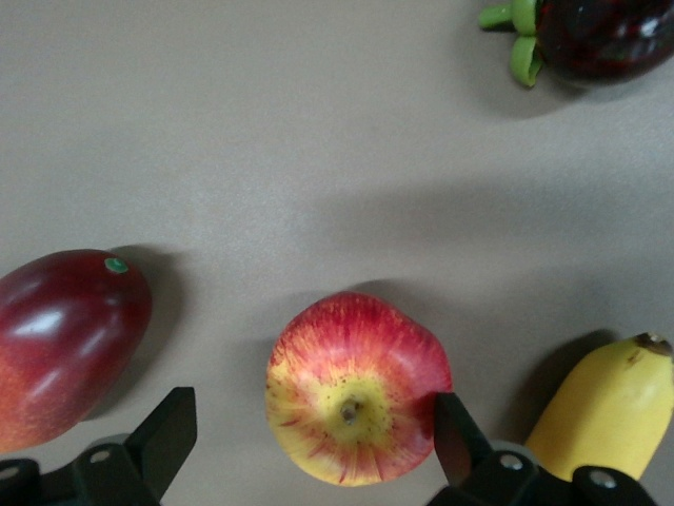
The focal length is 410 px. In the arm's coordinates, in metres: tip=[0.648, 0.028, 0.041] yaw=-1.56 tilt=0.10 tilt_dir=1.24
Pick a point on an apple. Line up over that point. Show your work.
Apple: pixel (356, 390)
Spot straight below the gripper: (314, 412)
Error right in the image ~ 0.018 m
Error up in the image ~ 0.016 m
Image right, in the arm's axes = (cos(yaw), sin(yaw)) = (cos(-1.56), sin(-1.56)) = (0.011, -1.000)
Image up, in the arm's axes = (-sin(yaw), cos(yaw)) = (1.000, 0.011)
Move = error right * image right + error up * image up = 0.018 * (0.011, -1.000) + 0.016 * (1.000, 0.011) = (0.016, -0.018) m
New position = tip + move = (0.648, 0.028) + (0.016, -0.018) = (0.664, 0.010) m
Length of the move = sqrt(0.016**2 + (-0.018)**2) = 0.024 m
Already lined up (within 0.02 m)? 0.024 >= 0.02, so no
